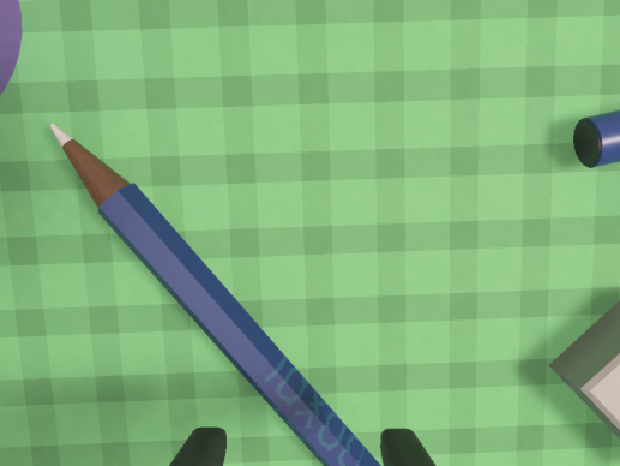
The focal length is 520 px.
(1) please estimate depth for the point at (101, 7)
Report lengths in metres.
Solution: About 0.108 metres
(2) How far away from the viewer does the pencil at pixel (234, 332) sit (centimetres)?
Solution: About 10.6 centimetres
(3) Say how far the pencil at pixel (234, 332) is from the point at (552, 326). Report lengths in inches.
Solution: About 2.8 inches
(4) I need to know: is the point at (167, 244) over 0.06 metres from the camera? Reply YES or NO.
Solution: YES
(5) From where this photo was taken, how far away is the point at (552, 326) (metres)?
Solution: About 0.117 metres
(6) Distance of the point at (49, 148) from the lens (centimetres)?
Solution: About 11.1 centimetres
